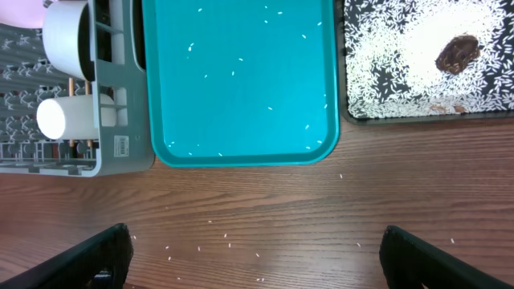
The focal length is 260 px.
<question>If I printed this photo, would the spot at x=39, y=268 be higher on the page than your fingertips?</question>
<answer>no</answer>
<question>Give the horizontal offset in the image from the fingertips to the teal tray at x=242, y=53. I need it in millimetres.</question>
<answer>left by 21 millimetres</answer>
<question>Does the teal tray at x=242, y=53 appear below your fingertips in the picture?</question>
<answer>no</answer>
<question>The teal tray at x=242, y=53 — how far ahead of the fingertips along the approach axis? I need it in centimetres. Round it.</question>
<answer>34 centimetres</answer>
